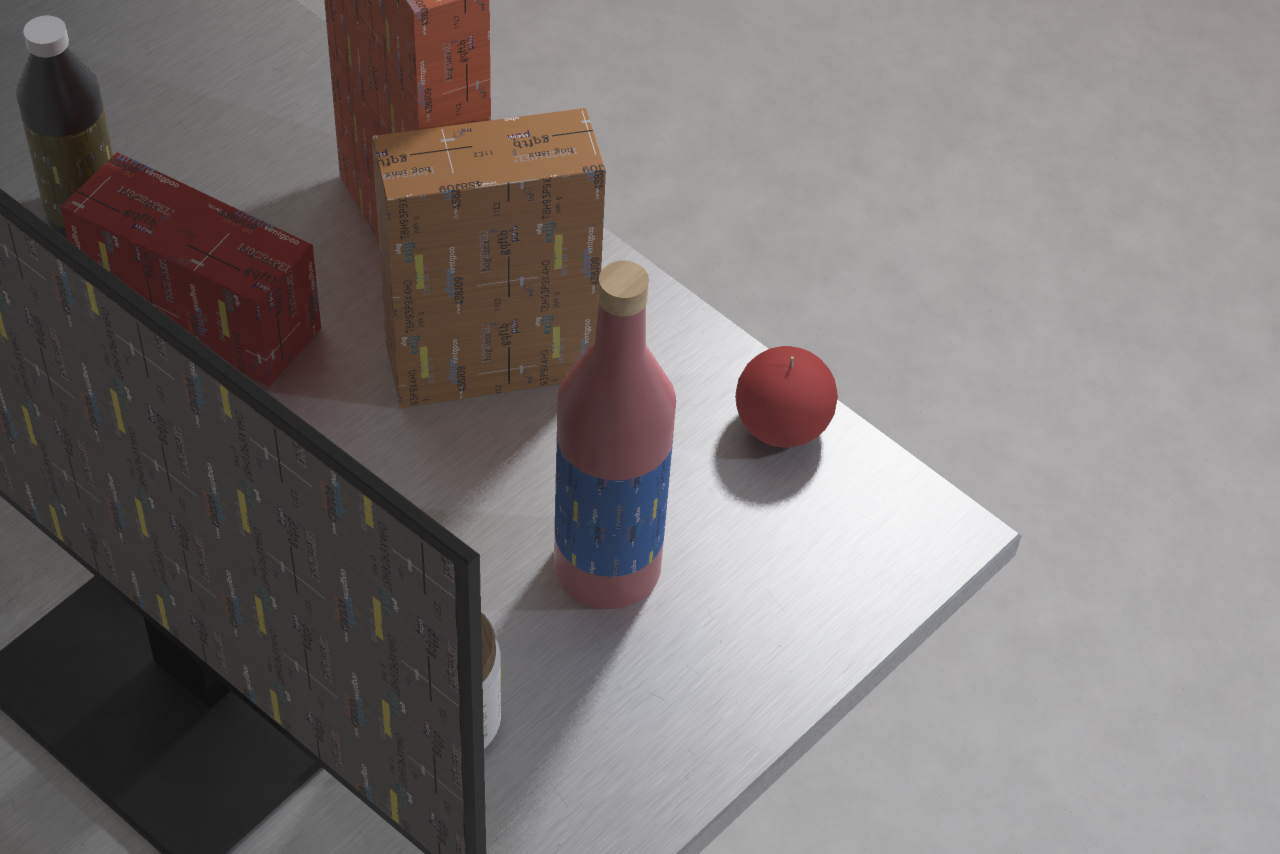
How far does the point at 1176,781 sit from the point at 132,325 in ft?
4.989

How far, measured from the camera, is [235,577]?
1.270m

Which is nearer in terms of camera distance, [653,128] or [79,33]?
[79,33]

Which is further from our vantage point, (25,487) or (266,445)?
(25,487)

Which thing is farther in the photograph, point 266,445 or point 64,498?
point 64,498

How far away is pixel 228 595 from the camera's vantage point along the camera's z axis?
129.6 cm

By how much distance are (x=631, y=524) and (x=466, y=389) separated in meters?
0.234

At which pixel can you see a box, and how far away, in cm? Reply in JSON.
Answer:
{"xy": [489, 253], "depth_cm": 154.8}

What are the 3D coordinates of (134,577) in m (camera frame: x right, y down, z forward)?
(-0.314, 0.094, 1.393)

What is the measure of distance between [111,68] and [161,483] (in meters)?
0.712

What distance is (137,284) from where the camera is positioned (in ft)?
5.447

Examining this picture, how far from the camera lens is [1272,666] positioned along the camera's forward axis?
8.032 ft

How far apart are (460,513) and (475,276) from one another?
172 mm

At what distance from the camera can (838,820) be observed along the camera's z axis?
2.309 m

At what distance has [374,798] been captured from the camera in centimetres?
133.6

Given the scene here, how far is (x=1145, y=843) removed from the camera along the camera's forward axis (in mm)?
2308

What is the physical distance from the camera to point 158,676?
149.7 cm

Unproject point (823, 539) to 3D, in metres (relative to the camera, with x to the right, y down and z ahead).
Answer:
(0.131, 0.080, 1.602)
